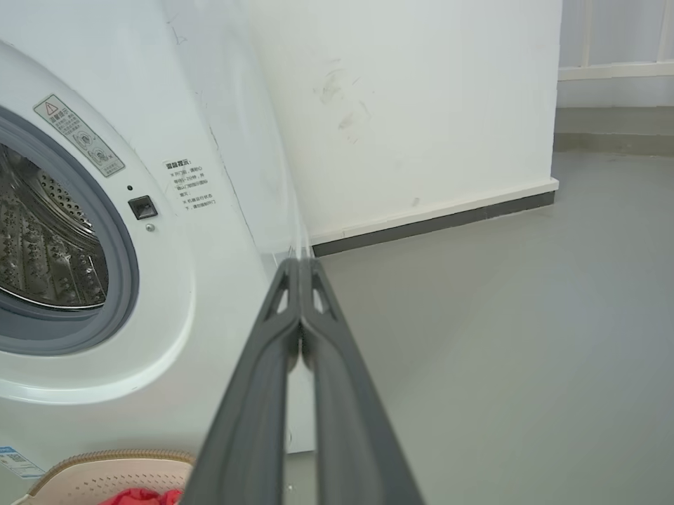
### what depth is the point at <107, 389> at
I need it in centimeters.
~46.2 centimeters.

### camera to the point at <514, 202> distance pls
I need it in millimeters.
~1038 millimeters.

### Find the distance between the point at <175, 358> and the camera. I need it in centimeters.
~42.0 centimeters.

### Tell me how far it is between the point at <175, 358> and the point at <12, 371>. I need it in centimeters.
~27.0 centimeters.

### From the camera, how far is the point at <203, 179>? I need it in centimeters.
~30.1 centimeters.

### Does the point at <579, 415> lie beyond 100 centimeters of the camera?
No.

